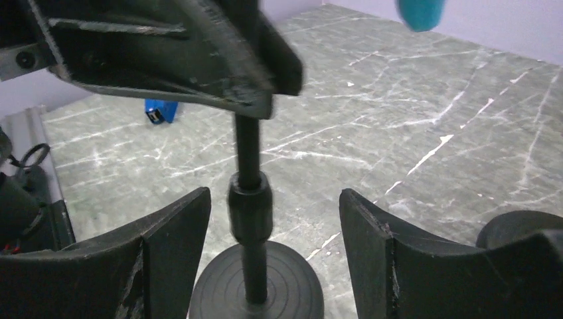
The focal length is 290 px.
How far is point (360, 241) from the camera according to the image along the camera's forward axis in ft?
0.357

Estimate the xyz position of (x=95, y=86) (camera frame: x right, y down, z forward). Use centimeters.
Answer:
(-7.4, -2.8, 11.0)

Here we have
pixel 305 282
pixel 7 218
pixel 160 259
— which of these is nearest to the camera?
pixel 160 259

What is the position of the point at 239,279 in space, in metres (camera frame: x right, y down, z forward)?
(-0.041, 0.106, 0.250)

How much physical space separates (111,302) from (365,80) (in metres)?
0.484

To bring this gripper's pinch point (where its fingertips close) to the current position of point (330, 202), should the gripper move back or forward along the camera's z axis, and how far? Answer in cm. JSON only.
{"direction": "forward", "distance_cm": 16.7}

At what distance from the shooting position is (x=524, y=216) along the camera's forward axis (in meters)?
0.267

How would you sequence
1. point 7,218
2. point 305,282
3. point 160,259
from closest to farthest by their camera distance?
point 160,259 < point 305,282 < point 7,218

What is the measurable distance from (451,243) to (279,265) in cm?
20.5

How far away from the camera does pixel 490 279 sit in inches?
1.76

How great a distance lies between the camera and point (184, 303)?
11.2cm

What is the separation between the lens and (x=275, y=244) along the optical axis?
0.281 meters

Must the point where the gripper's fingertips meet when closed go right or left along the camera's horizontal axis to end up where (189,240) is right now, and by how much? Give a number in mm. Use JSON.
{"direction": "left", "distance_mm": 34}

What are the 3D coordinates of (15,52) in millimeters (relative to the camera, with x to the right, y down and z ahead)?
(-96, -37, 101)

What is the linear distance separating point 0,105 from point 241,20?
61.8 cm

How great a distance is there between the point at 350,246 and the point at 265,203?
0.156 ft

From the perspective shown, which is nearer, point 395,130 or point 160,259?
point 160,259

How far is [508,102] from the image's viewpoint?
412mm

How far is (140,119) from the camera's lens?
46.4 cm

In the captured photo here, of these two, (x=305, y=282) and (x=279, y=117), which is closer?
(x=305, y=282)

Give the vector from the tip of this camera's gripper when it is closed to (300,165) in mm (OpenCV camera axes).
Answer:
(23, -10, 211)

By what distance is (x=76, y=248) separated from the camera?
0.074 m

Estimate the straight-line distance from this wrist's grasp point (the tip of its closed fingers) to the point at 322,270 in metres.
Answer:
0.147

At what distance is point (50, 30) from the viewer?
99 mm

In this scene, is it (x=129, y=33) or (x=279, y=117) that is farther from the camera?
(x=279, y=117)

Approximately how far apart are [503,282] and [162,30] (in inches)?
4.36

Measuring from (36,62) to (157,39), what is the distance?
0.048m
